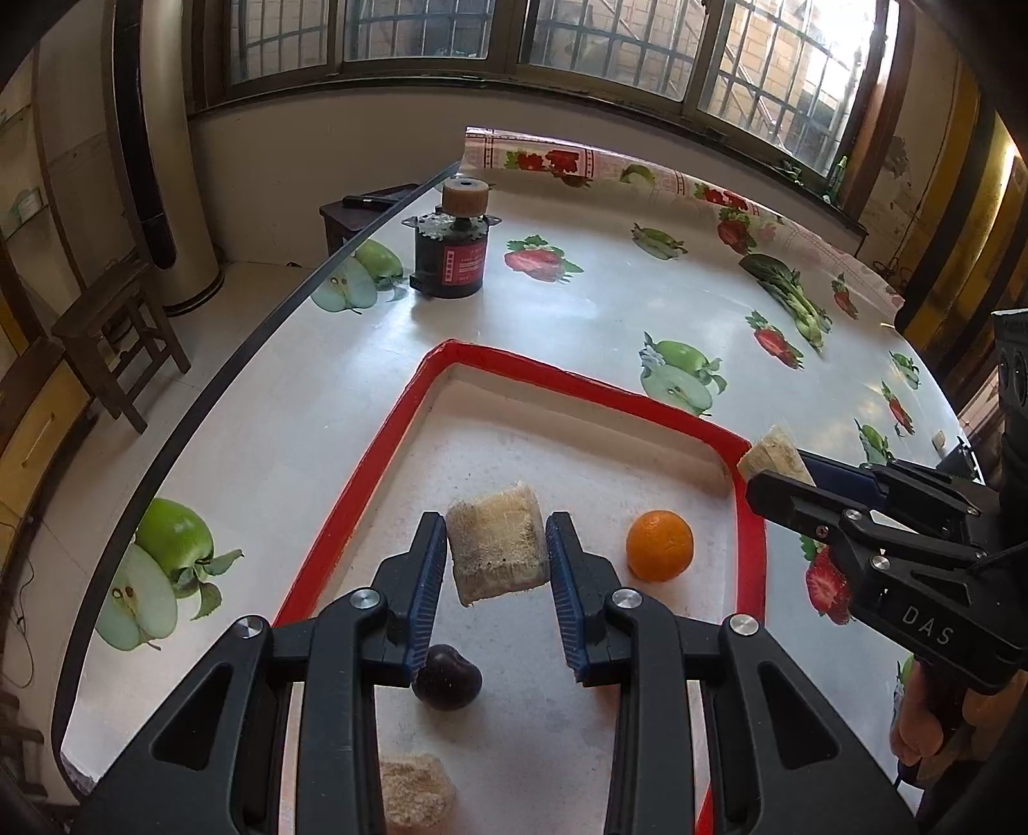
<question>Which is nearer to the camera, would you say: the beige chunk at pixel (498, 546) or the dark plum?</question>
<answer>beige chunk</answer>
<question>Quick check: width of the beige chunk at pixel (498, 546)? (Unit: mm) Just the number.</question>
<answer>27</answer>
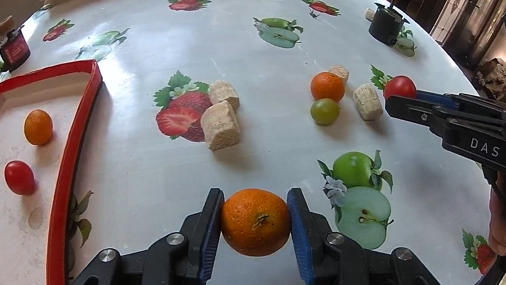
<question>Which is nearer to the camera, would you say: the small orange fruit at pixel (256, 223) or the red tomato at pixel (401, 85)?</question>
<answer>small orange fruit</answer>
<question>Quick check: width of the beige block at pixel (219, 121)? (Unit: mm) Just the number.</question>
<answer>29</answer>
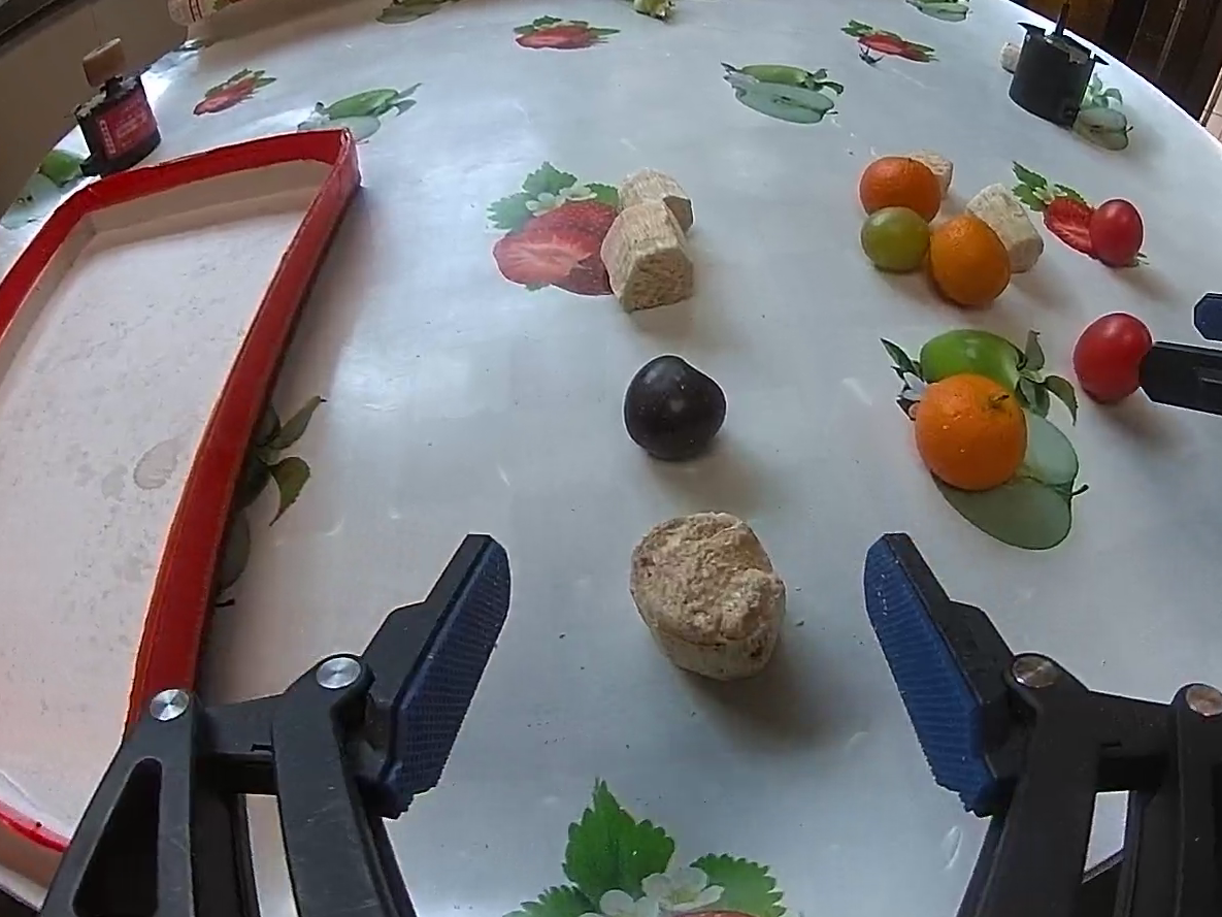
<question>Which is nearer to the camera, would you say: the red tomato at pixel (1115, 229) or the dark round fruit at pixel (673, 405)?</question>
<answer>dark round fruit</answer>
<question>Quick check: width of the dark round fruit at pixel (673, 405)? (Unit: mm) Just the number.</question>
<answer>27</answer>
